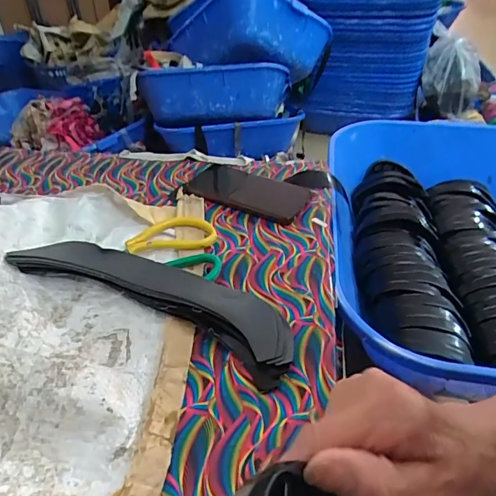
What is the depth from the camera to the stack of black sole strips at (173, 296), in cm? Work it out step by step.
Edges: (9, 252), (277, 386)
Physical size across the line of sight ≈ 29.7 cm
Size in the image = √((277 − 9)² + (386 − 252)²) = 300 px
Focal length ≈ 420 px
Distance from the camera = focal length × physical size ÷ size in the image = 420 × 29.7 ÷ 300 = 41.6 cm
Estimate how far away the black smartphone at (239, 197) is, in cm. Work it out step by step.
Edges: (196, 175), (303, 209)
Physical size across the line of sight ≈ 15.3 cm
Size in the image = √((303 − 196)² + (209 − 175)²) = 112 px
Distance from the camera = focal length × physical size ÷ size in the image = 420 × 15.3 ÷ 112 = 57.4 cm
